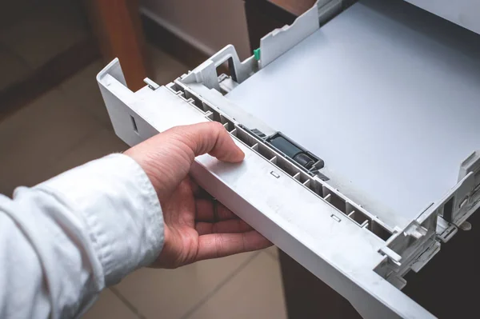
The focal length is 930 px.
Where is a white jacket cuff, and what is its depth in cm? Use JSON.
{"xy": [115, 212], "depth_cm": 74.4}
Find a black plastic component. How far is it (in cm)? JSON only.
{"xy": [295, 152], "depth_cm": 82.0}
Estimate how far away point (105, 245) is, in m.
0.738
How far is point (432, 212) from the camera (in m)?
0.744
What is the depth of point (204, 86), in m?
0.882
